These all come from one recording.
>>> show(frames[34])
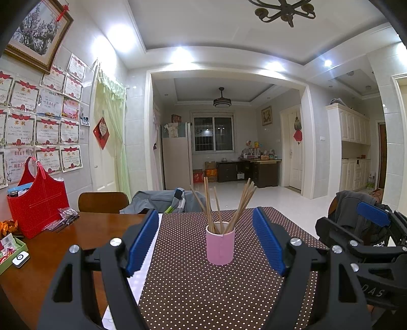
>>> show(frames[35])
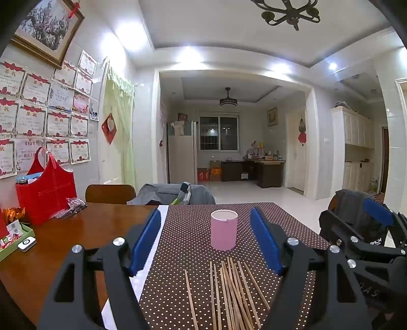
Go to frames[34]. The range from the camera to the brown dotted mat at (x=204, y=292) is 0.28 meters.
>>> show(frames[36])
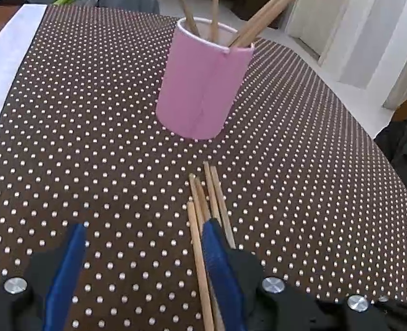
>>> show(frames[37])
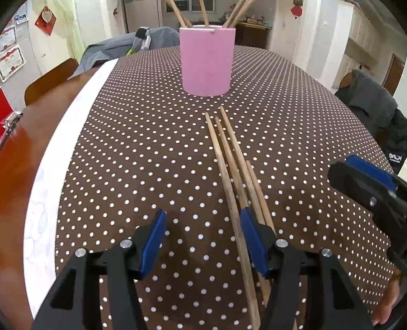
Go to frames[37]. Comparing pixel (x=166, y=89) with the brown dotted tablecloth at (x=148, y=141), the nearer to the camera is the brown dotted tablecloth at (x=148, y=141).
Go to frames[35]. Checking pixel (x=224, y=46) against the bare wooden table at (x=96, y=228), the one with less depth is the bare wooden table at (x=96, y=228).
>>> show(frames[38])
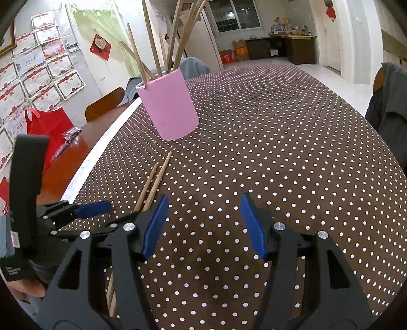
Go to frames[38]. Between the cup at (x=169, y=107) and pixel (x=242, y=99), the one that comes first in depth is the cup at (x=169, y=107).
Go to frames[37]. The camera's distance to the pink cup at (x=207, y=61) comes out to 0.18 meters.
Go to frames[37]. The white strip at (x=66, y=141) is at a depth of 0.18 meters.
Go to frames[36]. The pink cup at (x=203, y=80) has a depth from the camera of 0.27 meters.
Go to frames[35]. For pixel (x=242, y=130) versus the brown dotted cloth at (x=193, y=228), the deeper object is pixel (x=242, y=130).
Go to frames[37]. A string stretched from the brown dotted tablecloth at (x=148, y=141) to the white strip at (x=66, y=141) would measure 0.15 meters.
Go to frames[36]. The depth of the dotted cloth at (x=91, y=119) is 0.28 meters.
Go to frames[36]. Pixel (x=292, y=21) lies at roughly 3.51 meters from the camera.
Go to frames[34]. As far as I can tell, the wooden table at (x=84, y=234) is 0.48 meters from the camera.
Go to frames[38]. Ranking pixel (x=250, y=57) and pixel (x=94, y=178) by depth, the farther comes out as pixel (x=250, y=57).
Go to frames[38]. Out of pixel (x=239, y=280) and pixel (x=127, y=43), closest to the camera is pixel (x=239, y=280).
